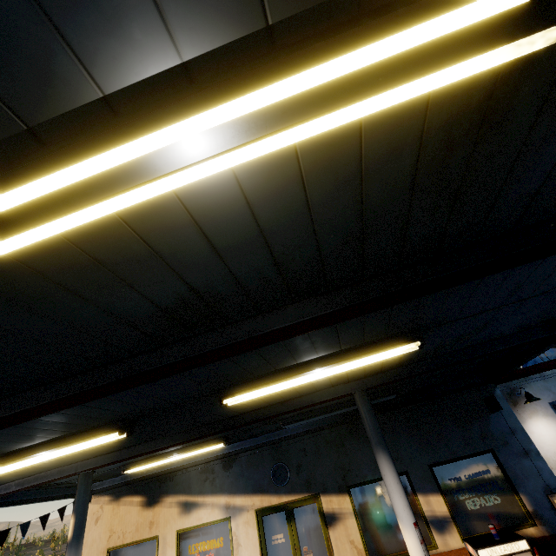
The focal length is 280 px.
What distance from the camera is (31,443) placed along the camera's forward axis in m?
4.31

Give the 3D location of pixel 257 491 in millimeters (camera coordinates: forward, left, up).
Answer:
(8227, 604, -6311)

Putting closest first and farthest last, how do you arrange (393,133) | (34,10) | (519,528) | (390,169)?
(34,10) < (393,133) < (390,169) < (519,528)

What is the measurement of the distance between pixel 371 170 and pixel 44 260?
1.93 meters

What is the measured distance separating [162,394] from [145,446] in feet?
10.2

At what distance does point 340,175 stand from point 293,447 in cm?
913

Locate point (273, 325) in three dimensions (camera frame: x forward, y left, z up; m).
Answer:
(2.50, 0.04, -0.43)

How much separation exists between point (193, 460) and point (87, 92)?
412 inches

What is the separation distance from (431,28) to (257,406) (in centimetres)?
578

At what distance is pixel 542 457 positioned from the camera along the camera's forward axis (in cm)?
706

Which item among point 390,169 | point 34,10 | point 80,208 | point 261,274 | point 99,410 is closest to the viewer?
point 34,10

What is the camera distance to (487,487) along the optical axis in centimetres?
706

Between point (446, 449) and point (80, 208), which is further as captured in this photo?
point (446, 449)

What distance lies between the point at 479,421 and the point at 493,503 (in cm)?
182

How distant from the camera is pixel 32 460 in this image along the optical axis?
434cm

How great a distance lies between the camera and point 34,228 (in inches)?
47.9

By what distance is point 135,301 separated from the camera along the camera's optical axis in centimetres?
207

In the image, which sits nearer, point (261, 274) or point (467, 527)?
point (261, 274)

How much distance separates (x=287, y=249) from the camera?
6.44 ft

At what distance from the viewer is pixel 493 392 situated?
8023 mm

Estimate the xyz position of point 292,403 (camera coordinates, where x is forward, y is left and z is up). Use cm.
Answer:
(560, -29, -253)

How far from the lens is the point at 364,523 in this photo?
7305 mm

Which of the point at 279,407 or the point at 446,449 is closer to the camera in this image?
the point at 279,407
